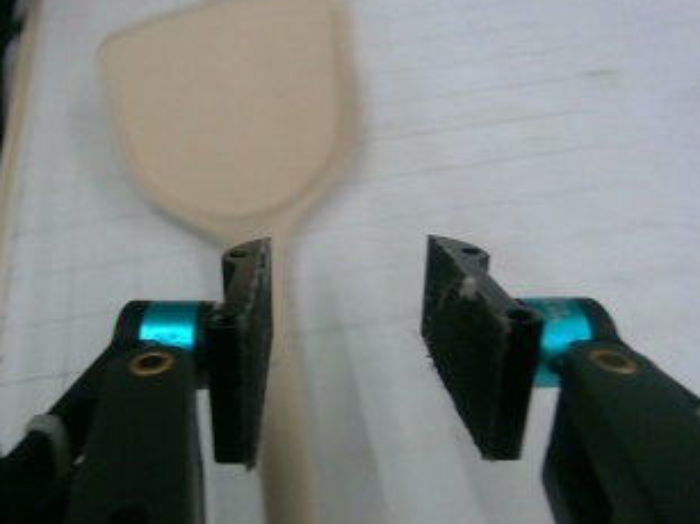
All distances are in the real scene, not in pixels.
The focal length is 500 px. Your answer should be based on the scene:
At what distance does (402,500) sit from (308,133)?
136mm

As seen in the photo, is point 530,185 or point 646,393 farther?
point 530,185

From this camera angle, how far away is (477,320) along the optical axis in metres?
0.08

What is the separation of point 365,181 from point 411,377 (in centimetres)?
7.7

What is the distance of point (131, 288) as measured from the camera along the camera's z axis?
0.535ft

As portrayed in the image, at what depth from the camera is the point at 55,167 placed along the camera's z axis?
0.612ft

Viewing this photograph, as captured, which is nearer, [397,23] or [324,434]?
[324,434]

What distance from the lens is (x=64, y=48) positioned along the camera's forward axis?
220 millimetres

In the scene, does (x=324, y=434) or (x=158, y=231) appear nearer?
(x=324, y=434)

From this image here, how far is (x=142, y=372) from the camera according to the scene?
6.6cm

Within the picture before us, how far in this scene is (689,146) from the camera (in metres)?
0.21

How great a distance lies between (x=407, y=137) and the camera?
0.20 meters

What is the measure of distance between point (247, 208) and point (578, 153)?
0.13 metres

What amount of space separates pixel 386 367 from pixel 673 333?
0.09 metres

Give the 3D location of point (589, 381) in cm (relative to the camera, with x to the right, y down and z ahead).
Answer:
(3.0, 1.5, 6.7)

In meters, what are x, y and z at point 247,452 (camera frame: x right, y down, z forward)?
(-0.017, 0.031, 0.079)

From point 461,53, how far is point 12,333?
21.5 centimetres

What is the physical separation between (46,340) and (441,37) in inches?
8.24

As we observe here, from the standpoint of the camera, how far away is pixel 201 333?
0.08 m

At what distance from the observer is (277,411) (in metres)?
0.15

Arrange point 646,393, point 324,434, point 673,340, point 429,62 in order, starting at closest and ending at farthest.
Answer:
point 646,393
point 324,434
point 673,340
point 429,62

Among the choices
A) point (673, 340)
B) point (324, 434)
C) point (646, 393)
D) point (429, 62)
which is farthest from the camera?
point (429, 62)

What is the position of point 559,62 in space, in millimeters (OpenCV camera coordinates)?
(92, -89, 230)
